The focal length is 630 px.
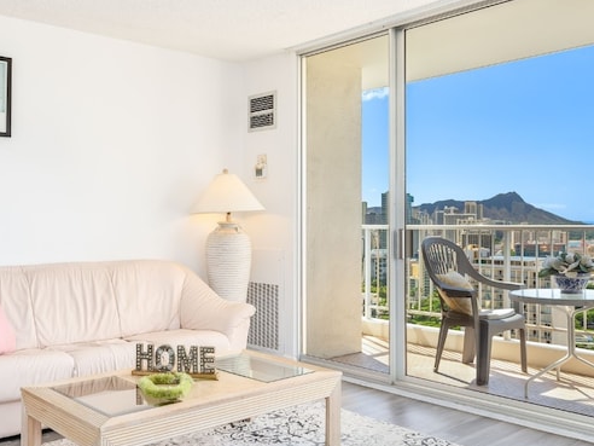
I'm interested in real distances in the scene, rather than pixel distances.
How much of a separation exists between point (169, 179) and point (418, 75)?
2.00 metres

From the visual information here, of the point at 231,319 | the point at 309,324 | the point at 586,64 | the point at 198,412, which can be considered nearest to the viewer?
the point at 198,412

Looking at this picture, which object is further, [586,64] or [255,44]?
[255,44]

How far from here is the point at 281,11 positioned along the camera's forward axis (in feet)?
12.7

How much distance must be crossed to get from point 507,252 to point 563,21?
1286 mm

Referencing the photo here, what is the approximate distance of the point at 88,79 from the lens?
4343 millimetres

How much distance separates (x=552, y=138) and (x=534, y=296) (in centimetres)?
88

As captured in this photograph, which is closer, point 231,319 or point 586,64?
point 586,64

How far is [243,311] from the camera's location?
4.01 m

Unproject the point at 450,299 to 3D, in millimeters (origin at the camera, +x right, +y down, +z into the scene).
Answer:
(953, 472, 3950)

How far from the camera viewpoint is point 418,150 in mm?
4079

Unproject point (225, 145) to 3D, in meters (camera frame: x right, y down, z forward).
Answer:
(-0.60, -0.64, 5.17)

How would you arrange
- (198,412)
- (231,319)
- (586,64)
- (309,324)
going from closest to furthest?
(198,412)
(586,64)
(231,319)
(309,324)

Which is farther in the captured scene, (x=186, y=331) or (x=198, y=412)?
(x=186, y=331)

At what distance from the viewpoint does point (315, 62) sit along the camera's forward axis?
486 cm

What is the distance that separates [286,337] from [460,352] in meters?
1.44

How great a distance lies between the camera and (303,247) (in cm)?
484

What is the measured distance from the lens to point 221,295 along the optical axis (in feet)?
15.2

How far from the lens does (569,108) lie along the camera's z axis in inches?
133

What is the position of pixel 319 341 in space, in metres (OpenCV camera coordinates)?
(0.17, 0.91, 4.83)

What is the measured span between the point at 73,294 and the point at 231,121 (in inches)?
79.4

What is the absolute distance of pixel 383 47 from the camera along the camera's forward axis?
14.2 ft

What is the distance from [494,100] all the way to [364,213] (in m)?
1.23
